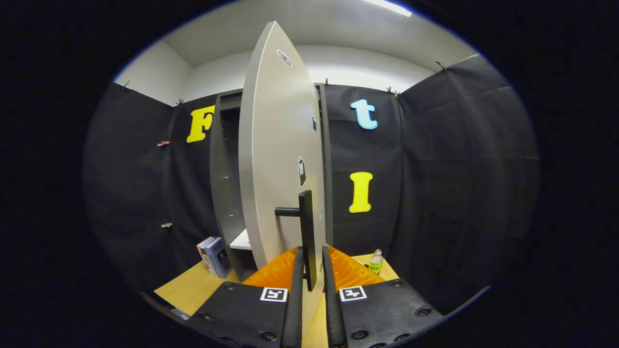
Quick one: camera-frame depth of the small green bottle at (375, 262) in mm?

604 millimeters.

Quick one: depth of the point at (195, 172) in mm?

829 millimeters.

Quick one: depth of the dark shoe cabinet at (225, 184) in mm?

503 millimeters.

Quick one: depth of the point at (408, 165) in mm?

1025 millimeters.

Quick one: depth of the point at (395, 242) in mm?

1108 millimeters.

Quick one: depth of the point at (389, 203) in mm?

1090 millimeters.

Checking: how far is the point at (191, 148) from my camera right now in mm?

818 millimeters.

